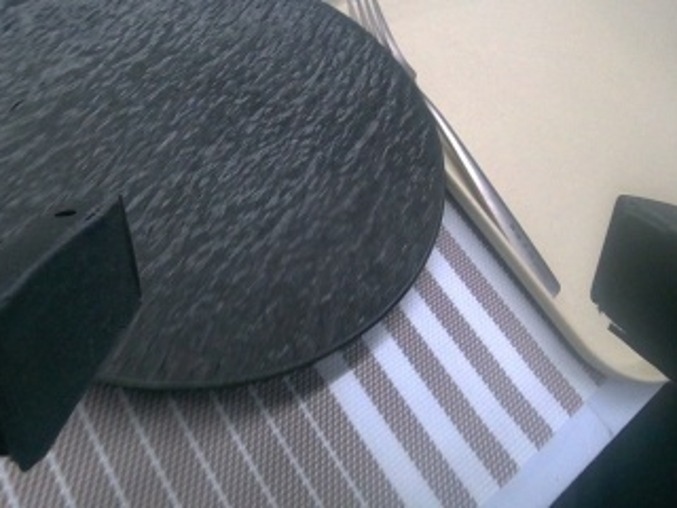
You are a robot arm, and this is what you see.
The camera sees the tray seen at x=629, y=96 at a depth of 0.30 m.
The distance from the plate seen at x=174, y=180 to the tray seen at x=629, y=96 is 0.29 m.
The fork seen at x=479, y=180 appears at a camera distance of 0.23 m.
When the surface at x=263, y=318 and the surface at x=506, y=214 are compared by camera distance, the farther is the surface at x=506, y=214.
